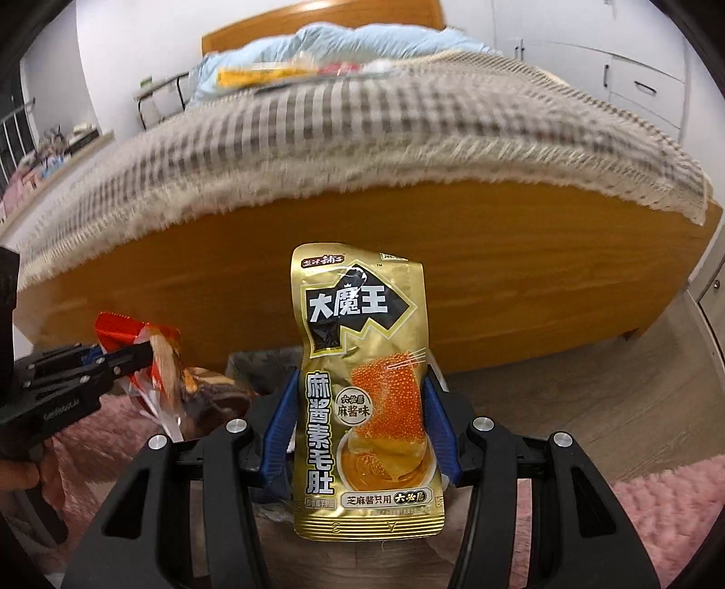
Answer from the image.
- true distance the spot at pixel (291,231) to the spot at pixel (370,315): 12.4 centimeters.
- depth at the spot at pixel (144,179): 16.5 centimeters.
- the spot at pixel (291,231) observed depth: 20.3 centimeters.
- the spot at pixel (370,315) distance from viewpoint: 10.9 centimeters.
